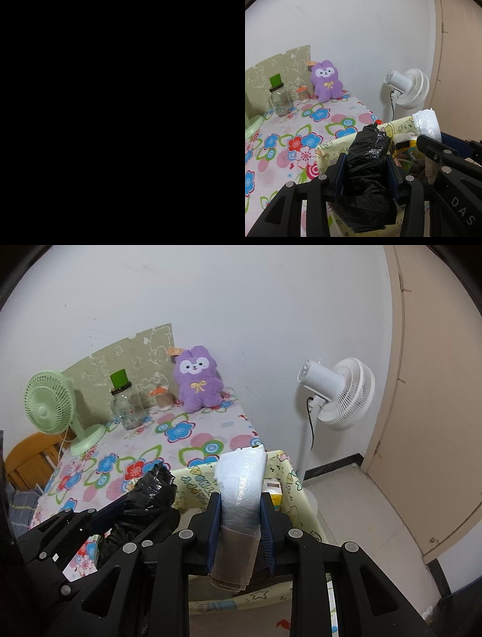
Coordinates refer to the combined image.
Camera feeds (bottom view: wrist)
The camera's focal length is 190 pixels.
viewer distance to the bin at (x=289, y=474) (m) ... 0.19
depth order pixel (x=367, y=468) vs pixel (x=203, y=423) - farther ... pixel (x=367, y=468)
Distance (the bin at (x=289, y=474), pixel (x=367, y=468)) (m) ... 1.26
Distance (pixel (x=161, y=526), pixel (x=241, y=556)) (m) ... 0.06
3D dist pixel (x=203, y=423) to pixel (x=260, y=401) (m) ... 0.34
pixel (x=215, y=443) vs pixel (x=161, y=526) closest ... pixel (x=161, y=526)
